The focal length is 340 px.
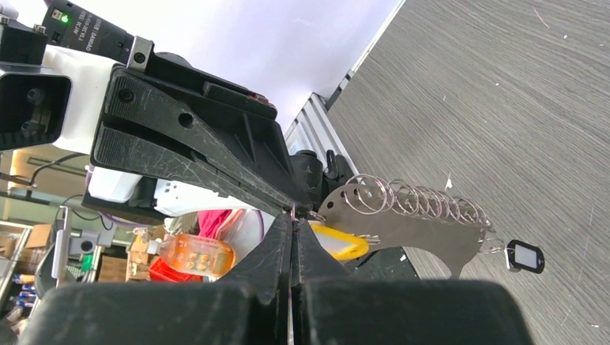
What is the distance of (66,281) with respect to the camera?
57.7 cm

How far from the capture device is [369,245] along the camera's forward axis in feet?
0.616

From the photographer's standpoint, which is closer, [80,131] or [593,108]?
[80,131]

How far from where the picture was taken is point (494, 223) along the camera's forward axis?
357mm

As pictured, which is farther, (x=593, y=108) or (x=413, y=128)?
(x=413, y=128)

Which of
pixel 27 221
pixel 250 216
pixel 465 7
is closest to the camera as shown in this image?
pixel 465 7

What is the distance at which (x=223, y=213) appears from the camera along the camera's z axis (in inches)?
35.73

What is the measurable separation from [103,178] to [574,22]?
572mm

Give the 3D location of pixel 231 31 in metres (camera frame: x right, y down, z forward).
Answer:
(-0.137, -0.262, 0.636)

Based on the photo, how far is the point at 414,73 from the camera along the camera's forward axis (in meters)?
0.520

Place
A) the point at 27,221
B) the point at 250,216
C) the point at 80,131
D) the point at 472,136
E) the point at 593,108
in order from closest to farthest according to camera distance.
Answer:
the point at 80,131 → the point at 593,108 → the point at 472,136 → the point at 250,216 → the point at 27,221

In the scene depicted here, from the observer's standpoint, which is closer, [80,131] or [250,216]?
[80,131]

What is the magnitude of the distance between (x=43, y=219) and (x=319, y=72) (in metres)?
4.100

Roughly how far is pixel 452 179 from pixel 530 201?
9.3cm

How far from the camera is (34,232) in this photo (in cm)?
344.8

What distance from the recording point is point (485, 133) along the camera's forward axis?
0.395 m

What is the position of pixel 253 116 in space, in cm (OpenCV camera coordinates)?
(-3.3, -3.5, 21.7)

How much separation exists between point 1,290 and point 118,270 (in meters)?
1.001

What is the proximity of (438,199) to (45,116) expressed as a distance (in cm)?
21.7

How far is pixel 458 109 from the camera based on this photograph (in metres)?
0.435

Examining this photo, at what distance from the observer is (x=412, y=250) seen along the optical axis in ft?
1.417

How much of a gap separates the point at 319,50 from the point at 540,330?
59.0cm

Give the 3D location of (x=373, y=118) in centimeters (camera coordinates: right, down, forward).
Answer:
(11.3, -9.0, 57.0)
